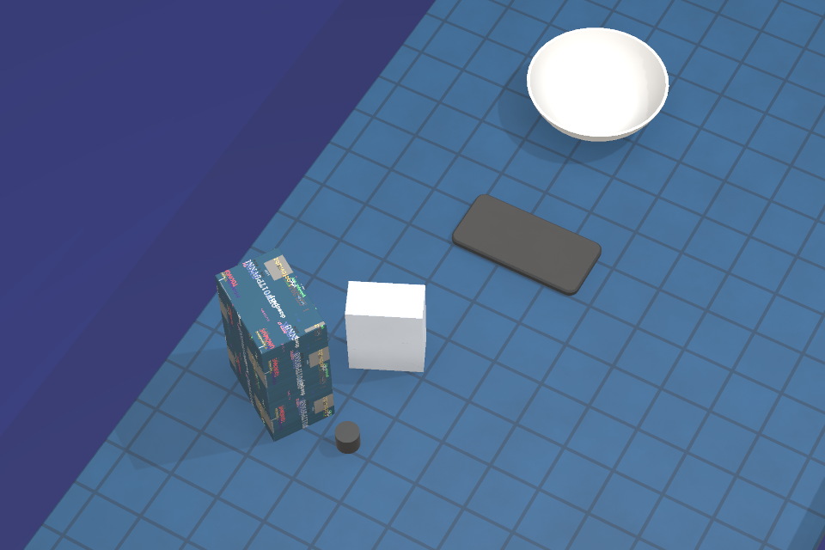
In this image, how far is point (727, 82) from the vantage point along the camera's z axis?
7.011 ft

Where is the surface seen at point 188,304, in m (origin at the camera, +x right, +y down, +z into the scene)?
(-0.305, 0.040, 2.735)

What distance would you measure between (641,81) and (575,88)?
7.0 centimetres

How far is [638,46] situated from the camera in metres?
2.115

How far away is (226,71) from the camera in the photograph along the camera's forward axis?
2.969m

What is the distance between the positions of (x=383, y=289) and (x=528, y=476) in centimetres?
22.1

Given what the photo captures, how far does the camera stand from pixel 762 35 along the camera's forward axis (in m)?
2.173

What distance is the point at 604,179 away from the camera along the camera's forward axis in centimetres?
206.6

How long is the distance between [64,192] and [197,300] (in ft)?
0.896

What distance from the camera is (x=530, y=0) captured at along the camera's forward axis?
2.207 metres

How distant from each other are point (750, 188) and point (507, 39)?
1.046 feet

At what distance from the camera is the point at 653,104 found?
2089 millimetres

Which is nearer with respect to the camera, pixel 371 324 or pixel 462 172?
pixel 371 324

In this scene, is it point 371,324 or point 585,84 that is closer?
point 371,324

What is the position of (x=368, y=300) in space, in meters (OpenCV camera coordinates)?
(-0.041, 0.024, 1.870)

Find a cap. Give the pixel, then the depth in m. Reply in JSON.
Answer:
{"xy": [347, 436], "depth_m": 1.874}

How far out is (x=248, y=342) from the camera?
5.904ft

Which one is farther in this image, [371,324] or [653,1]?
[653,1]
